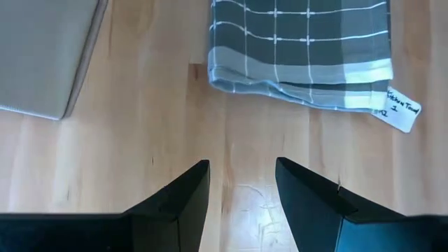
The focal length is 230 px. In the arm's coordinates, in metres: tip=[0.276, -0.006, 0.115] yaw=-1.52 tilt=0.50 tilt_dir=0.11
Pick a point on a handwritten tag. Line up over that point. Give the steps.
Handwritten tag: at (401, 110)
Where the gripper would land: (240, 166)
Gap right in the image: about 0.171 m
Gap up in the image: about 0.058 m
Image right, in the arm's axes = (cos(yaw), sin(yaw)) = (cos(-1.52), sin(-1.52)) = (0.051, -0.999)
Image up, in the arm's axes = (-sin(yaw), cos(yaw)) = (0.999, 0.051)
Move = gap right * image right + gap up * image up = 0.171 * (0.051, -0.999) + 0.058 * (0.999, 0.051) = (0.067, -0.168) m
New position = tip + move = (0.276, -0.006) + (0.067, -0.168) = (0.343, -0.174) m
Distance to move = sqrt(0.067^2 + (-0.168)^2) = 0.181 m
Lined up already (within 0.02 m)? 0.181 >= 0.02, so no
